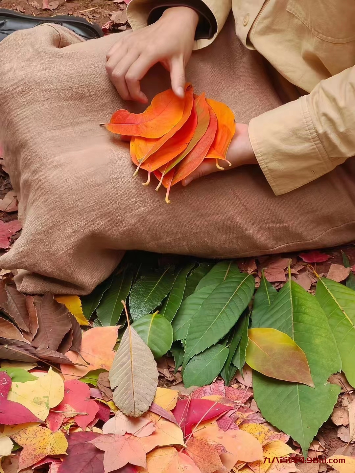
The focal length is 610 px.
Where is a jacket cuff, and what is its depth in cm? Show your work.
Position in the image: (288, 146)
Endpoints: (277, 108), (300, 185)
Apparent size = √((300 - 277)² + (185 - 108)²) = 80 px
Physical size ≈ 10.5 cm
Depth = focal length × physical size / apparent size = 610 × 10.5 / 80 = 80.1 cm
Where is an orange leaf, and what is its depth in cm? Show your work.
Position in the image: (197, 132)
Endpoints: (167, 172), (204, 92)
Apparent size = √((204 - 167)² + (172 - 92)²) = 88 px
Physical size ≈ 11.5 cm
Depth = focal length × physical size / apparent size = 610 × 11.5 / 88 = 79.7 cm
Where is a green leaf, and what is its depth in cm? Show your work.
Position in the image: (321, 360)
Endpoints: (299, 286), (304, 454)
Apparent size = √((304 - 299)² + (454 - 286)²) = 168 px
Physical size ≈ 21.0 cm
Depth = focal length × physical size / apparent size = 610 × 21.0 / 168 = 76.2 cm
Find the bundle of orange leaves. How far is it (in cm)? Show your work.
Position in the image: (176, 135)
Endpoints: (108, 129), (234, 125)
Apparent size = √((234 - 108)² + (129 - 125)²) = 126 px
Physical size ≈ 16.6 cm
Depth = focal length × physical size / apparent size = 610 × 16.6 / 126 = 80.4 cm
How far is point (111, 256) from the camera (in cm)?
89.2
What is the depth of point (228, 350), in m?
0.806
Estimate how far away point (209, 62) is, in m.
0.890
